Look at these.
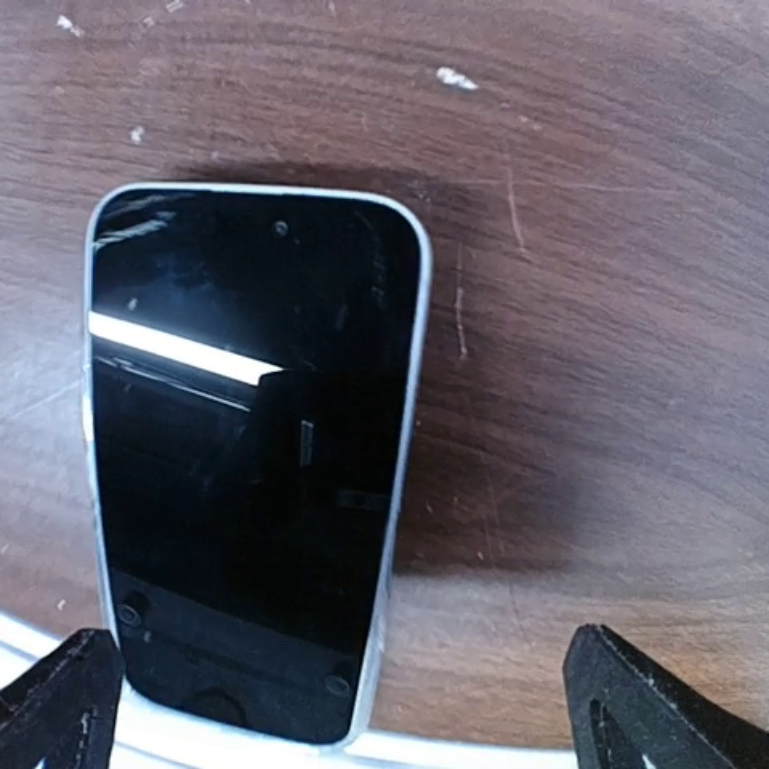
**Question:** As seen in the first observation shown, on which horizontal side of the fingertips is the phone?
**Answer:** left

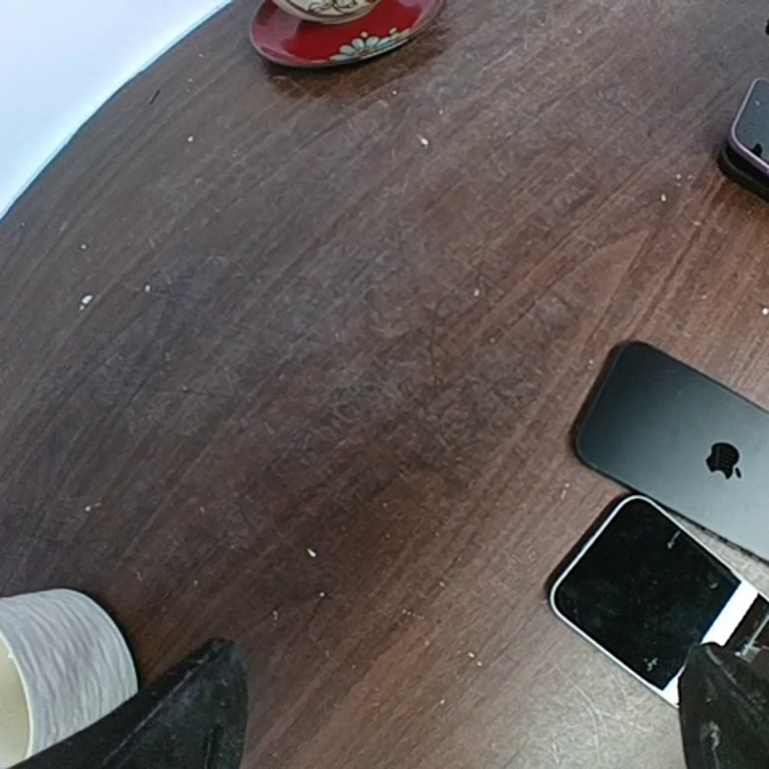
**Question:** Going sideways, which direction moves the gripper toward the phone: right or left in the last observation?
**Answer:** right

